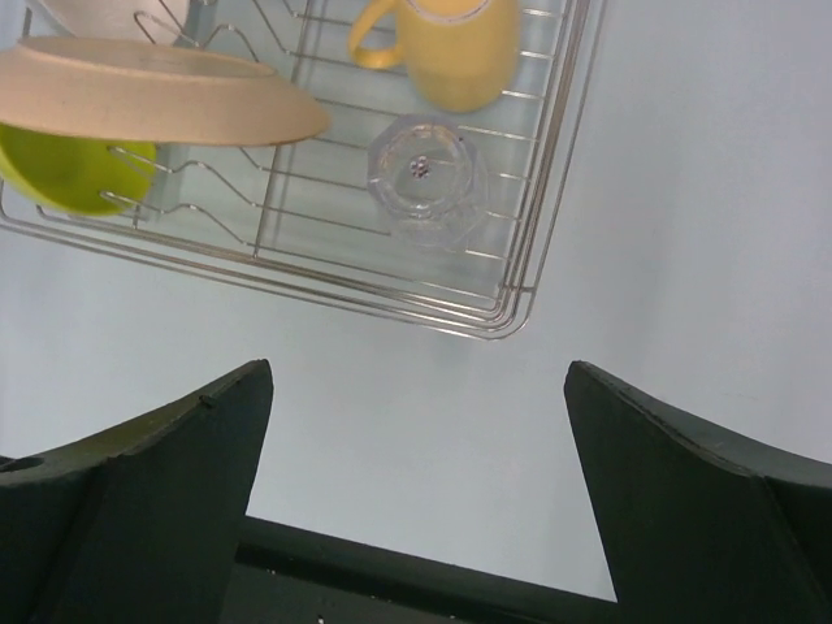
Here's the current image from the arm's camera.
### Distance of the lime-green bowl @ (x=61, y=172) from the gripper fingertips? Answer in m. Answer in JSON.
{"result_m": 0.360}

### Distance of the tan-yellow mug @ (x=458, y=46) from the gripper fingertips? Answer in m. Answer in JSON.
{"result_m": 0.219}

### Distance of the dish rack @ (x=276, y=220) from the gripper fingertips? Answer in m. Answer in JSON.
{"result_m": 0.310}

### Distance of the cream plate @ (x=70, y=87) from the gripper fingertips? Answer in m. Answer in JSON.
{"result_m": 0.227}

